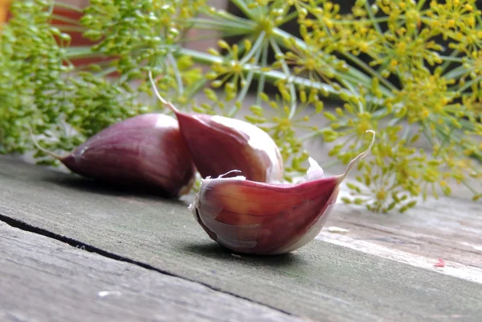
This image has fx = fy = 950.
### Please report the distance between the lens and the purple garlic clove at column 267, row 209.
Measured from the camera, the purple garlic clove at column 267, row 209 is 183 millimetres away.

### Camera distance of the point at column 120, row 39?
In this image, the depth of the point at column 120, row 39 is roughly 262 millimetres.

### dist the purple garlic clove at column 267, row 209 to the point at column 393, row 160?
The distance separating the purple garlic clove at column 267, row 209 and the point at column 393, row 160 is roughly 82 millimetres.

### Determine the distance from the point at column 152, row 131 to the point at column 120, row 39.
Measured point to point, the point at column 152, row 131 and the point at column 120, row 39 are 33 millimetres apart.

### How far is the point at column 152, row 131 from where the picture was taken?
From the viewpoint of this photo, the point at column 152, row 131 is 245 millimetres away.

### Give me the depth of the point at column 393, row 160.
The camera sees the point at column 393, row 160 at a depth of 256 millimetres.

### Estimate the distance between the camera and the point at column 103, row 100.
The distance from the camera to the point at column 103, row 100 is 269 millimetres.

